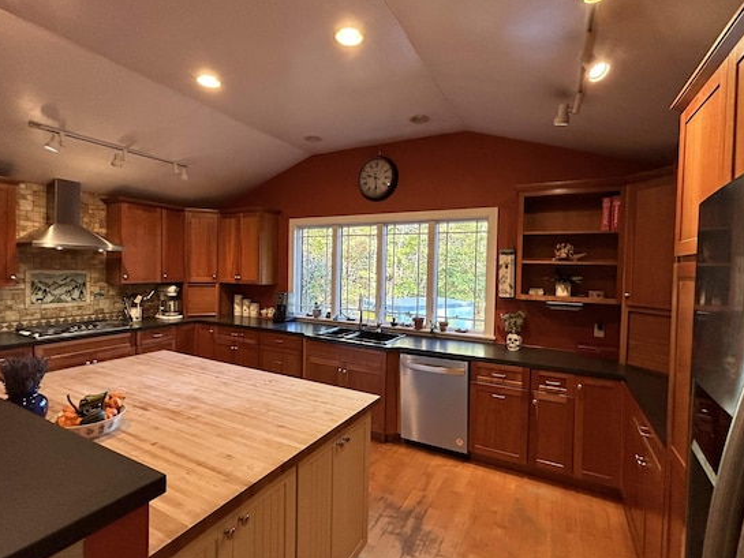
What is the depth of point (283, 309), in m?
4.754
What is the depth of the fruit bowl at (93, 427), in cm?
145.8
